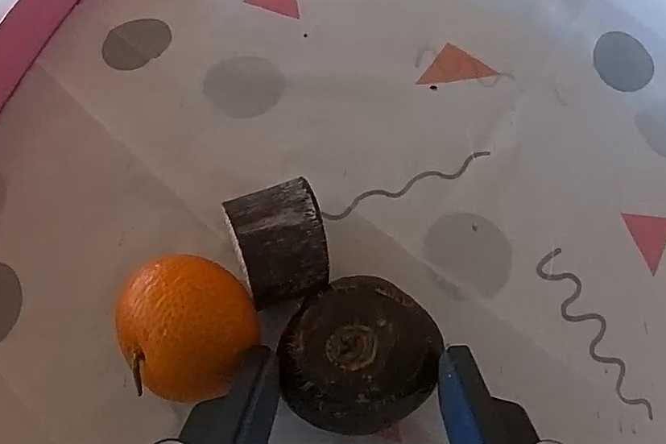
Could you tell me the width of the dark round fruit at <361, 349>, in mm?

37 mm

